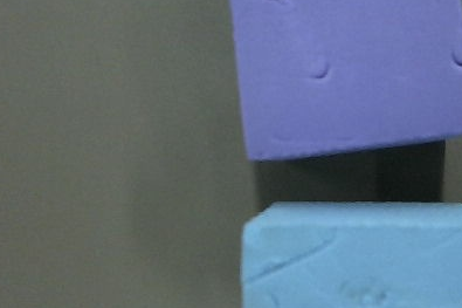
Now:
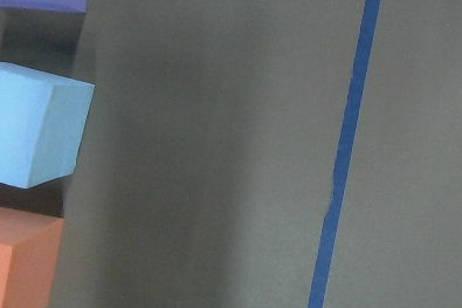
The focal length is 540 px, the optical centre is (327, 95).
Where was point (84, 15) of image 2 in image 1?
[444, 146]
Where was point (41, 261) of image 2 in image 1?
out of view
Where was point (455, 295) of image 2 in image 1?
out of view
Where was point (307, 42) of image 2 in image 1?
out of view
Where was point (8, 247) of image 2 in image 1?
out of view
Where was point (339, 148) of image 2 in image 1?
out of view
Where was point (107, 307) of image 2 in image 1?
out of view
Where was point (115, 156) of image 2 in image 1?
out of view
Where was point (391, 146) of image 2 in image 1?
out of view
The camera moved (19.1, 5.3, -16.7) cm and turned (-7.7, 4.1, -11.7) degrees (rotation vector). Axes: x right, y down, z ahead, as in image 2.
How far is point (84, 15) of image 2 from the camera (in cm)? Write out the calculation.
Same point in image 1: (444, 146)
Lens distortion: small
With the camera's turn undone = (444, 146) rotated by (7.7, -4.1, 11.7) degrees = (399, 92)
Parallax in x = 399 - 84 = 315 px
Pixels from centre = 399 - 327 = 72 px
Depth = (focal length * move right - pixels from centre * move ahead) / parallax = (540 * 19.1 - 72 * (-16.7)) / 315 = (10314 - (-1202.4)) / 315 = 11516.4 / 315 = 36.6 cm
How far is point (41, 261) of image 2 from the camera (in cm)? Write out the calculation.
Same point in image 1: out of view, so can't triangulate
Estimated depth ~ 34.6 cm
